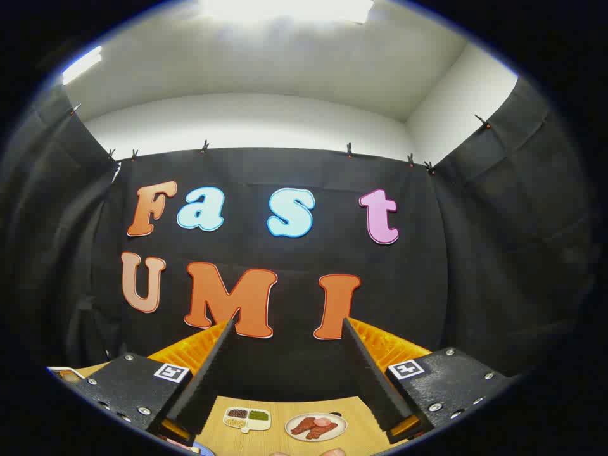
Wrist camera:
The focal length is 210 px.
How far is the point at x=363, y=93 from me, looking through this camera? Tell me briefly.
It's 165.5 cm away.
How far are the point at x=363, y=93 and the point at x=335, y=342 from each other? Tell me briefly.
Estimated: 237.0 cm.
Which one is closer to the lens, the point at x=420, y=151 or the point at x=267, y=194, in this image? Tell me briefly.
The point at x=267, y=194, I think.
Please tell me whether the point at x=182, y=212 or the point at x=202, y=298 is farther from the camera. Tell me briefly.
It's the point at x=182, y=212.
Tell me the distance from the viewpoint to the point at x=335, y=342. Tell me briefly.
The point at x=335, y=342 sits about 66.4 cm away.
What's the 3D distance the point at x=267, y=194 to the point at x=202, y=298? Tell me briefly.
Around 55.4 cm.
